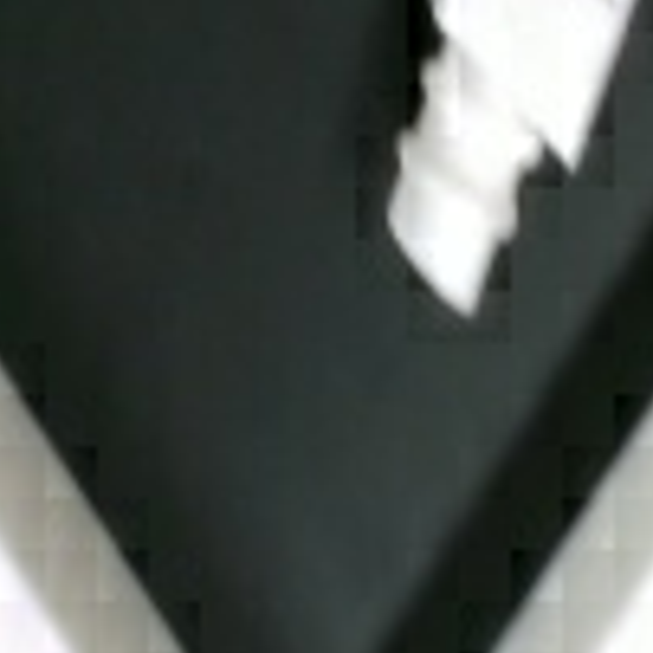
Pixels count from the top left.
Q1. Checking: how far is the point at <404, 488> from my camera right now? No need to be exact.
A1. Roughly 22 cm from the viewpoint.

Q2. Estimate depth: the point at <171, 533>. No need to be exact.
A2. 22 cm or so.

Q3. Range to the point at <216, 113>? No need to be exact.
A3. About 21 cm from the camera.

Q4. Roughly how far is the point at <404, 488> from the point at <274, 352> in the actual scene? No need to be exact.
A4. Around 3 cm, point to point.

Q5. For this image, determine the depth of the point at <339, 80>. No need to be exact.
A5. Maybe 21 cm.

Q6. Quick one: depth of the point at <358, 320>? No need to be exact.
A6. Estimated at 22 cm.

